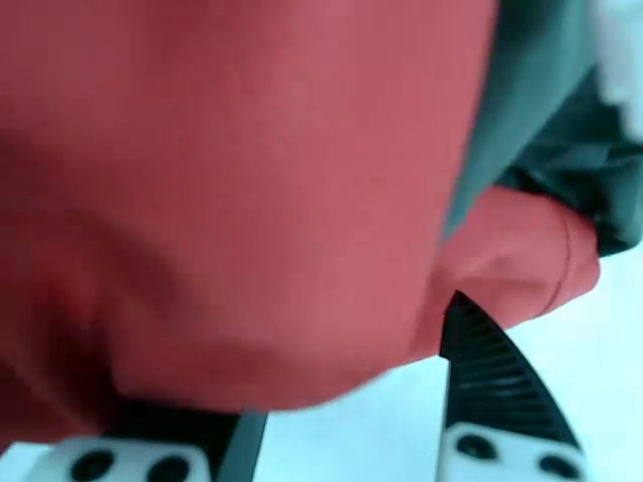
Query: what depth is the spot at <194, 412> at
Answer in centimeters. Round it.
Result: Approximately 8 centimeters.
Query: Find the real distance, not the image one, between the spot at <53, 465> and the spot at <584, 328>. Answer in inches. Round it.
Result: Best guess: 7 inches.
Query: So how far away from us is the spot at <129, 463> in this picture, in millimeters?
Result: Its depth is about 69 millimeters.
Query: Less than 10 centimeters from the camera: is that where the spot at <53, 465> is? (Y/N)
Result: Y
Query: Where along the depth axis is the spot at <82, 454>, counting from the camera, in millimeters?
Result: Roughly 70 millimeters from the viewpoint.
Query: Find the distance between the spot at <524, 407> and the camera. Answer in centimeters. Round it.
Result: I'd say 8 centimeters.
